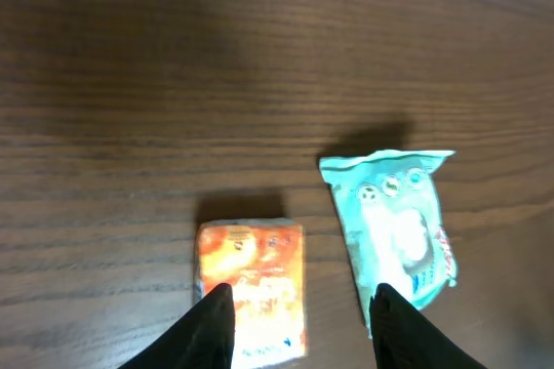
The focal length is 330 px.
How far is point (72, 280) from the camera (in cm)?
15.4
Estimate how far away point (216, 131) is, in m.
0.18
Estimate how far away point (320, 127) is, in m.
0.21
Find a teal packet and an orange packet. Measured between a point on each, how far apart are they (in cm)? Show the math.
Teal packet: pixel (395, 235), depth ≈ 19.8 cm
Orange packet: pixel (251, 289), depth ≈ 16.2 cm
Offset in the image plane ≈ 8.3 cm
Depth offset = 19.8 - 16.2 = 3.6 cm
Total distance = sqrt(offset in the image plane^2 + depth offset^2) = sqrt(8.3^2 + 3.6^2) = 9.0 cm
